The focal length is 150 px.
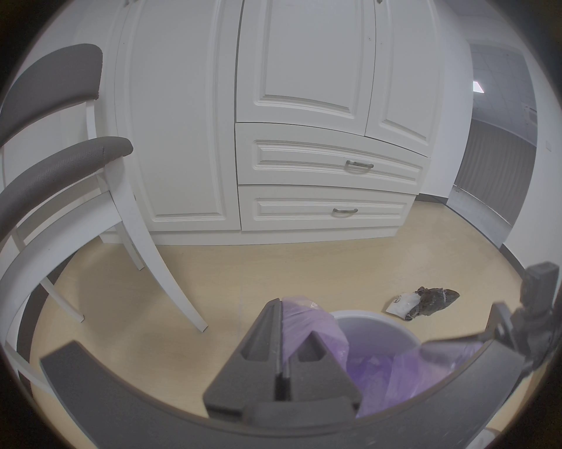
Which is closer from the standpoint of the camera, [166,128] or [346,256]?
[166,128]

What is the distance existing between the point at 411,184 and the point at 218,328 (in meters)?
0.88

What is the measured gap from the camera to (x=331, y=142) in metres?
0.41

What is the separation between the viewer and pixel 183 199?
45.6cm

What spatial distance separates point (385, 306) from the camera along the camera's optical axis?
0.40m

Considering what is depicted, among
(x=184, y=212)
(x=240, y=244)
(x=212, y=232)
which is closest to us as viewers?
(x=184, y=212)

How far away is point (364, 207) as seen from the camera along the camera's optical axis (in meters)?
0.57

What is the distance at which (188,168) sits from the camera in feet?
1.32

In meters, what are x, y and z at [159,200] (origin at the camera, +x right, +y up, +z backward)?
(-0.425, 0.088, -0.441)

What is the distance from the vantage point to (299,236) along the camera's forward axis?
0.62 meters

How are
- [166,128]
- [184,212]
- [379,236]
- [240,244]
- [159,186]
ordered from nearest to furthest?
[166,128], [159,186], [184,212], [240,244], [379,236]

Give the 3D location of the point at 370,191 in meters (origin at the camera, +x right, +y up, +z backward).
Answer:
(0.347, 0.129, -0.529)

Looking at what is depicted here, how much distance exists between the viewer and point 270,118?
359mm

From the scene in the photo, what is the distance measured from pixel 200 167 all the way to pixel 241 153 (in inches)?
5.25

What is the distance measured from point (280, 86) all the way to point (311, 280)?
593 mm

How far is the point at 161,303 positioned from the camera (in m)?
0.36

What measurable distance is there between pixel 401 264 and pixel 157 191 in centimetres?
101.2

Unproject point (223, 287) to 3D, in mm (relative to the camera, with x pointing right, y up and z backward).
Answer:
(-181, -200, -445)

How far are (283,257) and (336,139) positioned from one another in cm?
44.7

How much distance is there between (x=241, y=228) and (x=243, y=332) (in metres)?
0.35

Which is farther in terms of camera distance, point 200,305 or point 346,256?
point 346,256

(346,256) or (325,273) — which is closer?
(325,273)

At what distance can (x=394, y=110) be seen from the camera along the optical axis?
356mm
